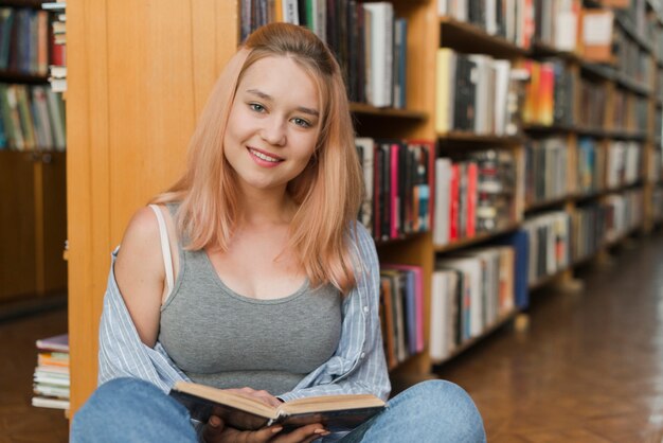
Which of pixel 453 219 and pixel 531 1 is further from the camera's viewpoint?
pixel 531 1

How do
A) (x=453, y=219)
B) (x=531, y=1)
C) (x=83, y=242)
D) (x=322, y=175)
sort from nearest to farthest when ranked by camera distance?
(x=322, y=175) < (x=83, y=242) < (x=453, y=219) < (x=531, y=1)

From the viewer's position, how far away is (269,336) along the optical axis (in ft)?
4.87

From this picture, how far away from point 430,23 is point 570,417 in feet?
4.56

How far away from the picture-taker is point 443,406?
1.37 metres

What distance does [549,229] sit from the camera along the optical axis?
4492mm

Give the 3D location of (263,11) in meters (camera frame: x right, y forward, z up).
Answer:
(-0.16, 1.86, 0.48)

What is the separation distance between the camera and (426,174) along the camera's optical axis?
9.16 ft

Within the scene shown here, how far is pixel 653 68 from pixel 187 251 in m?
8.38

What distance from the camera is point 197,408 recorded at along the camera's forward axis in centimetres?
128

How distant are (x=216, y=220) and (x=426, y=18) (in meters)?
1.57

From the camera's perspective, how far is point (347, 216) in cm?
165

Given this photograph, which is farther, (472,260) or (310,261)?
(472,260)

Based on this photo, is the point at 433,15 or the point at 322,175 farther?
the point at 433,15

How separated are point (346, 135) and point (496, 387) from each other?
166 cm

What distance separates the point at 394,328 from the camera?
2.61m

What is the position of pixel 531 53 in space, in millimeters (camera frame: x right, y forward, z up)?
(1123, 4570, 945)

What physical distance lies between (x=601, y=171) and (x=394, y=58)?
12.8 feet

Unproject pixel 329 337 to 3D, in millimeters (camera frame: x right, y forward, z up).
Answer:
(-3, 1547, -221)

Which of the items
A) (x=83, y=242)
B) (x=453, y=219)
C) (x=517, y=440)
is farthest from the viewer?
(x=453, y=219)

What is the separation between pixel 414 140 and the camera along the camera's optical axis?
288cm

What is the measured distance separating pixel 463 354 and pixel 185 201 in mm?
2156

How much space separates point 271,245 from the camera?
63.2 inches
